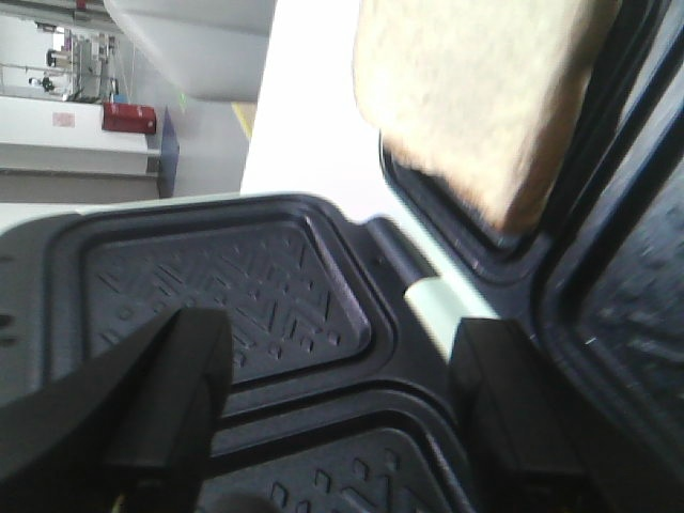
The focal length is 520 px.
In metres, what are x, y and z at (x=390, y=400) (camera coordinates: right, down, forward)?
(0.017, 0.062, 0.193)

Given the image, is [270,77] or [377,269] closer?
[377,269]

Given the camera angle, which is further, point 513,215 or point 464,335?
point 513,215

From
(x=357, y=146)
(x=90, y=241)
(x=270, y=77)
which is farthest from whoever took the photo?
(x=270, y=77)

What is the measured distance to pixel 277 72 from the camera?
0.578m

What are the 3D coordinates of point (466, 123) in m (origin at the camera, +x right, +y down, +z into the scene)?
(0.048, -0.042, 0.202)

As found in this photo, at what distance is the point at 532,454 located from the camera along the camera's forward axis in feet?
0.242

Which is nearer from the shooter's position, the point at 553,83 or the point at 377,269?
the point at 553,83

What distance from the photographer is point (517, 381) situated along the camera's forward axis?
0.090 meters

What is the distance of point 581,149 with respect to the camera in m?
0.177

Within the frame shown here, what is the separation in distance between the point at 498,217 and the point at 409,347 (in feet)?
0.211

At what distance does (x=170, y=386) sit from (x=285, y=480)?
0.095m

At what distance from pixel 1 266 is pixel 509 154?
20.3 cm

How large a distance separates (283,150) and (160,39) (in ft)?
1.708

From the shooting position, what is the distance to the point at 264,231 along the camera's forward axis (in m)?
0.264

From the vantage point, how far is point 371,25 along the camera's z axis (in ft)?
0.852

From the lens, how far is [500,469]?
3.03 inches

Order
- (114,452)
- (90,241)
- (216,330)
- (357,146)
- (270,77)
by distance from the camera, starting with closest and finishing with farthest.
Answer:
(114,452) → (216,330) → (90,241) → (357,146) → (270,77)

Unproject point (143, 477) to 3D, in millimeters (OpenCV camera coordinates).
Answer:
(-28, 34, 73)

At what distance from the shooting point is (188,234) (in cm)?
25.6

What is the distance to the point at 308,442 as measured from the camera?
6.98 inches

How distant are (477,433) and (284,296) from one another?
0.147 meters

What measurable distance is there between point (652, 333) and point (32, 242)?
239 millimetres
